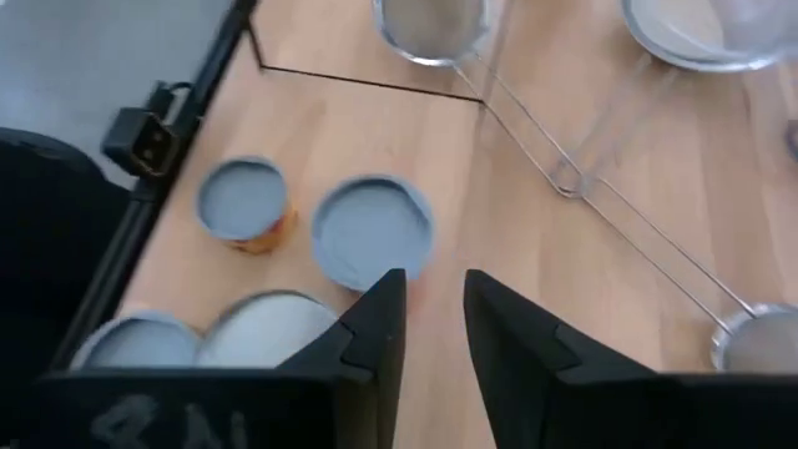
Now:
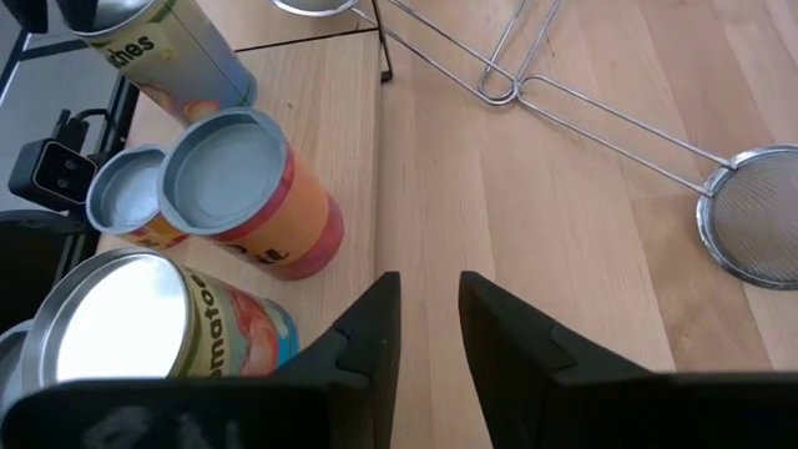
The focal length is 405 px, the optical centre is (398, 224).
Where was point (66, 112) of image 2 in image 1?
[160, 83]
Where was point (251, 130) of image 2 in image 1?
[399, 197]
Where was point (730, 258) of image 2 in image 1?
hidden
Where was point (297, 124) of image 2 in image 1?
[394, 168]
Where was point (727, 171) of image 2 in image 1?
[750, 318]
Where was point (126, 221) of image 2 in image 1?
[228, 226]
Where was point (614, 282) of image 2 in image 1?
hidden
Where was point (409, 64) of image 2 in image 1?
[493, 132]
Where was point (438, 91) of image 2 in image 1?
[514, 166]
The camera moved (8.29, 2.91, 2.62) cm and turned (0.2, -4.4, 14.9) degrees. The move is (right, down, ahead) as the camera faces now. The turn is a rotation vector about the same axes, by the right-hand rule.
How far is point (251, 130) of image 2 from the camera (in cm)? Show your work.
In image 1: (399, 197)
Lens distortion: small
With the camera's turn undone = (399, 197) rotated by (-0.2, 4.4, -14.9) degrees = (423, 195)
Disparity in x = 423 - 251 = 172 px
Pixels from centre = 423 - 398 = 25 px
Depth = (focal length * move right - pixels from centre * move ahead) / disparity = (405 * 8.29 - 25 * 2.62) / 172 = (3357.45 - 65.5) / 172 = 3291.95 / 172 = 19.1 cm
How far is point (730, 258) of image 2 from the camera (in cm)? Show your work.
In image 1: hidden, so can't triangulate
Depth ≈ 23.4 cm
